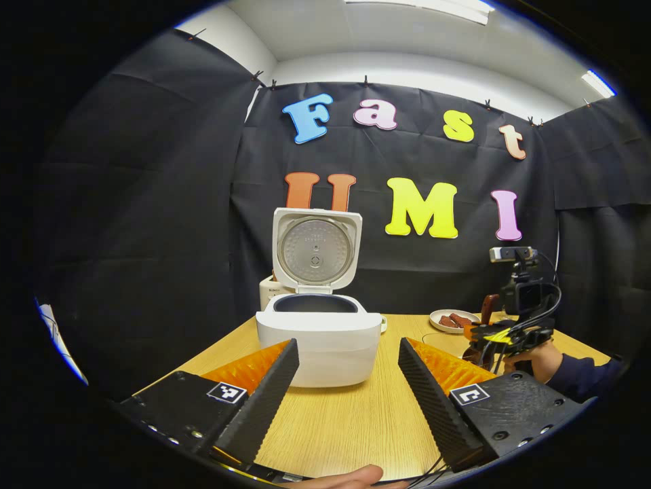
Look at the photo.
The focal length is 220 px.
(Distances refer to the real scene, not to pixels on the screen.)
1. Next, the distance between the spot at pixel (383, 379) and the spot at pixel (367, 215).
Estimated: 68.2 centimeters.
2. How distant is the spot at pixel (268, 291) from the spot at pixel (203, 181)?
Around 54.8 centimeters.
3. Which one is deeper in the image, the spot at pixel (218, 151) or the spot at pixel (268, 291)?
The spot at pixel (218, 151) is the farther one.
4. How far is the spot at pixel (287, 133) from me, looking through this camera?
Estimated at 89.7 centimeters.
